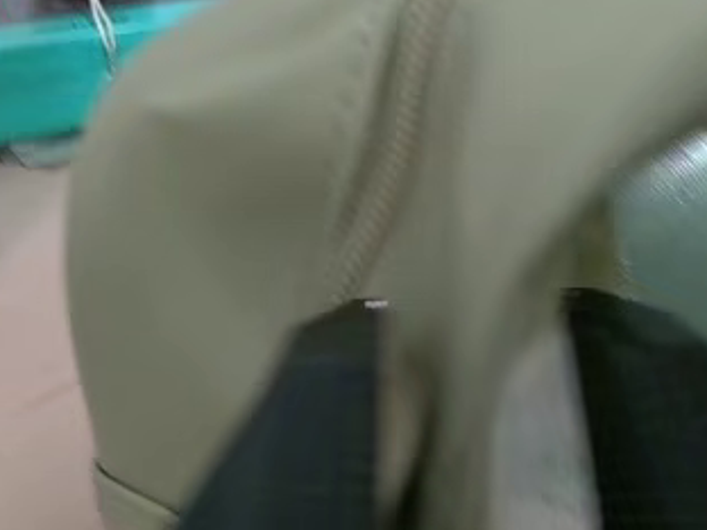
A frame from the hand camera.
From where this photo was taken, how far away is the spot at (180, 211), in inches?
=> approx. 4.7 in
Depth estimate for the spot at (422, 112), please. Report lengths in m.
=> approx. 0.106 m
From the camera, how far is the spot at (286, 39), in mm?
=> approx. 115 mm
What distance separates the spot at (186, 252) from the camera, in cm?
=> approx. 12.0 cm
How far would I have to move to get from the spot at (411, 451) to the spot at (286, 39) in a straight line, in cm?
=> approx. 5.5 cm
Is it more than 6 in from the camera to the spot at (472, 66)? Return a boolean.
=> false
